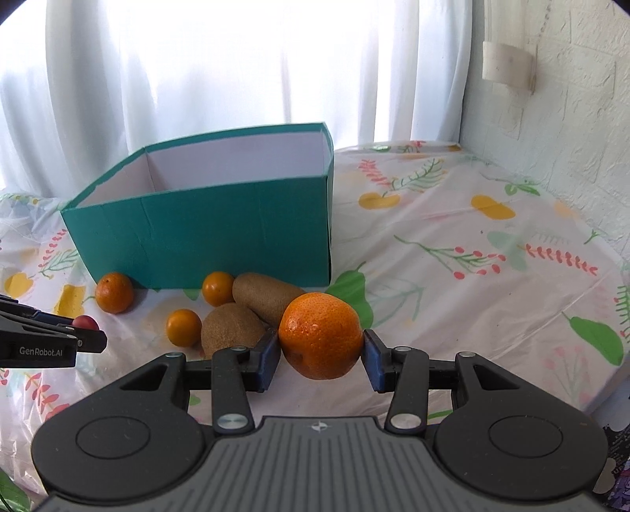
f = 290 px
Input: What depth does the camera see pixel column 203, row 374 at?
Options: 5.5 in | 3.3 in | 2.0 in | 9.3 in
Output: 3.3 in
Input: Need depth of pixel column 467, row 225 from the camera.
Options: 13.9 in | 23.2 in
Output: 13.9 in
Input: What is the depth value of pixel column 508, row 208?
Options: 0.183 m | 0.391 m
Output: 0.391 m
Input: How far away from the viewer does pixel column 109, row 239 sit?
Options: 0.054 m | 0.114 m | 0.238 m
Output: 0.238 m
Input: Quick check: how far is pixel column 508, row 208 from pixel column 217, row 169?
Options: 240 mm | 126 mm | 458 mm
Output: 458 mm
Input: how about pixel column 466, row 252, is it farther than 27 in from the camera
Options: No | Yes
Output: No
